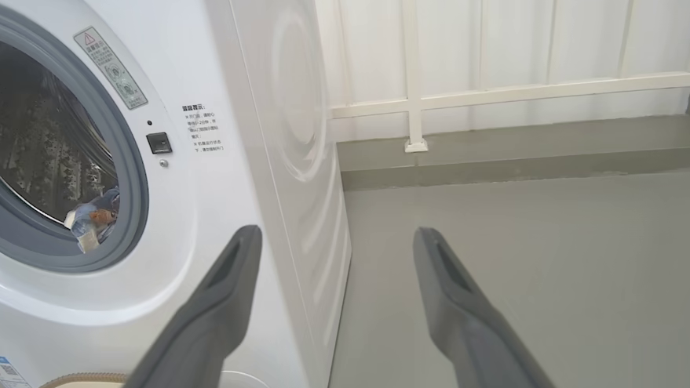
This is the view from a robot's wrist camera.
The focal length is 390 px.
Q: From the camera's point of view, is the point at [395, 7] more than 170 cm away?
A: Nope
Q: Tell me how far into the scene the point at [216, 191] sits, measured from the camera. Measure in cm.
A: About 38.9 cm
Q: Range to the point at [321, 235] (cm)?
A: About 65.7 cm
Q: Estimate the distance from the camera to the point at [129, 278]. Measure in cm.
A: About 49.2 cm
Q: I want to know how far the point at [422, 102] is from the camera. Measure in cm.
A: About 126.1 cm
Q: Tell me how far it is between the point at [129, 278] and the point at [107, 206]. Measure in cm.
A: About 11.9 cm
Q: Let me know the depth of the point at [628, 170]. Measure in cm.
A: About 112.7 cm
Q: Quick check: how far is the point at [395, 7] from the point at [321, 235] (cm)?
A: About 86.9 cm
